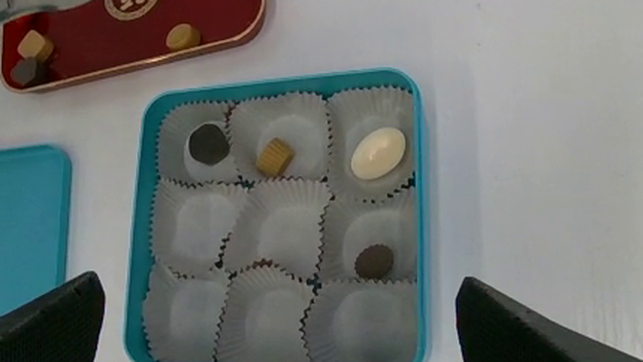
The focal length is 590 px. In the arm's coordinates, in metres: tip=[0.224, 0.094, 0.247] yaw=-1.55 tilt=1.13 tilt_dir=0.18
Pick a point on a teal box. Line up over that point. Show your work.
Teal box: pixel (331, 84)
Where the gripper would land: (402, 331)
Gap right in the image ≈ -0.035 m
Gap up in the image ≈ 0.155 m
Image right, in the arm's axes = (cos(yaw), sin(yaw)) = (cos(-1.55), sin(-1.55)) = (0.021, -1.000)
Image up, in the arm's axes = (-sin(yaw), cos(yaw)) = (1.000, 0.021)
Move = gap right · image right + gap up · image up = -0.035 · (0.021, -1.000) + 0.155 · (1.000, 0.021) = (0.154, 0.038) m
New position = tip + move = (0.224, 0.094) + (0.154, 0.038) = (0.378, 0.132) m
Distance to move = √(0.154² + 0.038²) = 0.159 m
Lined up already (within 0.02 m)? 0.159 ≥ 0.02, so no
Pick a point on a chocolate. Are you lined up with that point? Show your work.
Chocolate: pixel (207, 141)
Where the gripper would land: (402, 331)
Gap right in the image ≈ -0.131 m
Gap up in the image ≈ 0.135 m
Image right, in the arm's axes = (cos(yaw), sin(yaw)) = (cos(-1.55), sin(-1.55)) = (0.021, -1.000)
Image up, in the arm's axes = (-sin(yaw), cos(yaw)) = (1.000, 0.021)
Move = gap right · image right + gap up · image up = -0.131 · (0.021, -1.000) + 0.135 · (1.000, 0.021) = (0.132, 0.134) m
New position = tip + move = (0.224, 0.094) + (0.132, 0.134) = (0.356, 0.228) m
Distance to move = √(0.132² + 0.134²) = 0.188 m
Lined up (within 0.02 m)? 0.188 ≥ 0.02, so no
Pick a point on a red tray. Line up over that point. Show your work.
Red tray: pixel (111, 36)
Where the gripper would land: (402, 331)
Gap right in the image ≈ -0.229 m
Gap up in the image ≈ 0.242 m
Image right, in the arm's axes = (cos(yaw), sin(yaw)) = (cos(-1.55), sin(-1.55)) = (0.021, -1.000)
Image up, in the arm's axes = (-sin(yaw), cos(yaw)) = (1.000, 0.021)
Move = gap right · image right + gap up · image up = -0.229 · (0.021, -1.000) + 0.242 · (1.000, 0.021) = (0.237, 0.234) m
New position = tip + move = (0.224, 0.094) + (0.237, 0.234) = (0.461, 0.328) m
Distance to move = √(0.237² + 0.234²) = 0.333 m
Lined up already (within 0.02 m)? 0.333 ≥ 0.02, so no
